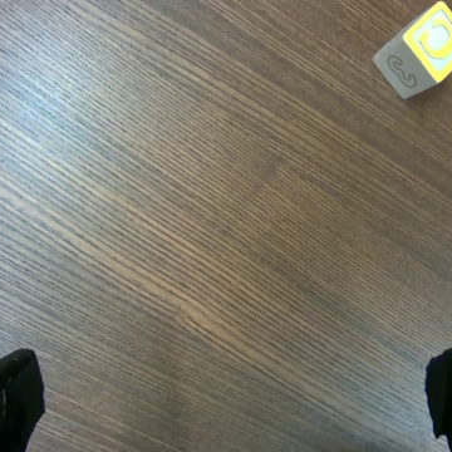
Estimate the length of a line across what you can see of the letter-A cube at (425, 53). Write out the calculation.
Real size ≈ 3.1 cm
Endpoints: (404, 28), (445, 77)
Apparent size = √((445 - 404)² + (77 - 28)²) = 64 px
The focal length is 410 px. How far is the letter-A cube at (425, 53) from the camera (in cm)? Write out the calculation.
Distance = focal length × real size / apparent size = 410 × 3.1 / 64 = 19.9 cm
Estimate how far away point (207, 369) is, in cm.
21.2
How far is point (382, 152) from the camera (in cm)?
22.8
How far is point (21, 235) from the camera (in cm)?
19.5
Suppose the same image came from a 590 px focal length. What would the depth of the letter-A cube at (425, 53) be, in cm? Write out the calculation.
Distance = focal length × real size / apparent size = 590 × 3.1 / 64 = 28.6 cm
